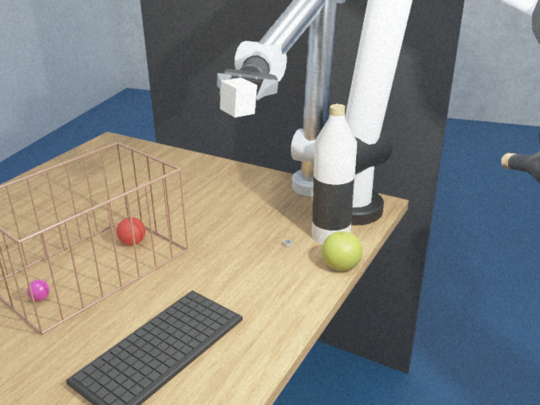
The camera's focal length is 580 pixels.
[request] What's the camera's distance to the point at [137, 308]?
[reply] 111.3 centimeters
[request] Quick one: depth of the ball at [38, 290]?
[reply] 111.1 centimeters
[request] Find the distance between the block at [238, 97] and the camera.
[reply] 105.8 centimeters
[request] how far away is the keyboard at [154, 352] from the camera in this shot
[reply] 98.6 centimeters
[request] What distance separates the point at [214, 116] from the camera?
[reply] 199.3 centimeters
